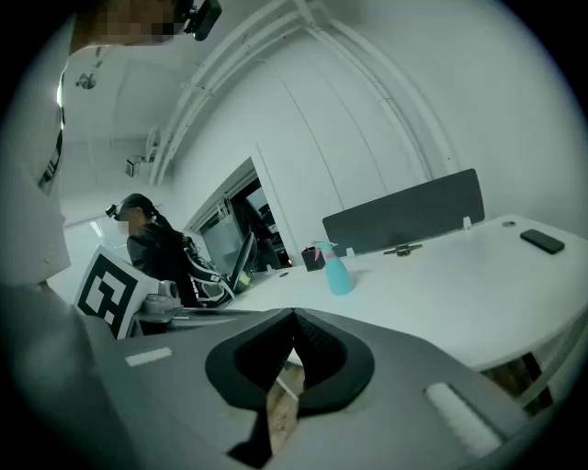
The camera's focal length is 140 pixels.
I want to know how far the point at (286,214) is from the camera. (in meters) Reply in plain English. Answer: From where the picture was taken, the point at (286,214) is about 1.13 m away.
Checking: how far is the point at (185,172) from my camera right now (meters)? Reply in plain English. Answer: The distance from the camera to the point at (185,172) is 1.82 m.
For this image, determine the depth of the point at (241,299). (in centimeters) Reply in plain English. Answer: Looking through the camera, the point at (241,299) is about 71 cm away.
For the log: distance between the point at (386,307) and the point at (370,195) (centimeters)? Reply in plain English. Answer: The distance separating the point at (386,307) and the point at (370,195) is roughly 72 cm.
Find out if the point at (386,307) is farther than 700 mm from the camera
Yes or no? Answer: no
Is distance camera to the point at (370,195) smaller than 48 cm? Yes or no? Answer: no
